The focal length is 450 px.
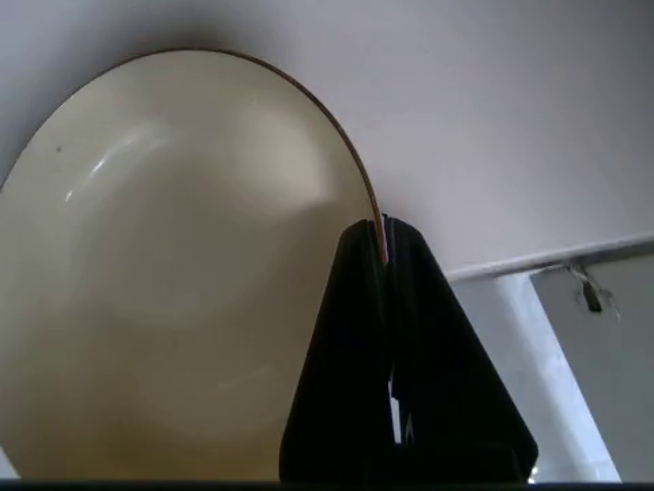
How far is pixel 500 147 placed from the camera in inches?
7.45

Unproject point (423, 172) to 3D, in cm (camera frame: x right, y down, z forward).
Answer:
(4.3, -3.2, 19.6)

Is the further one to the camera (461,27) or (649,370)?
(649,370)

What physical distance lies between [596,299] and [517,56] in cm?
23.8

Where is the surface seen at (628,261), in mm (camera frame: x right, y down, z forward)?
(204, 11, 290)

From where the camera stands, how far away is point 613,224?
0.183 m

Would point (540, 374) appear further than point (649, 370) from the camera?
Yes

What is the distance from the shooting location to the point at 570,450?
50.8 centimetres

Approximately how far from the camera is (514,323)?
1.773 ft

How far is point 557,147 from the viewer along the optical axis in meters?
0.187

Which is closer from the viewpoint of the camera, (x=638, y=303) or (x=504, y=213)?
(x=504, y=213)

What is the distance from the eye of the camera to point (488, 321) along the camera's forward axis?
0.546m

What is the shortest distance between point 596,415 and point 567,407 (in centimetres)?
11.1

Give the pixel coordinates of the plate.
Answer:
[172, 259]

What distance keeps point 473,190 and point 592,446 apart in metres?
0.478

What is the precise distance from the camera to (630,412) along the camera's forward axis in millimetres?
352

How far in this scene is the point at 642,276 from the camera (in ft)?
0.920

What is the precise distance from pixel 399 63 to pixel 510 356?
0.444 meters
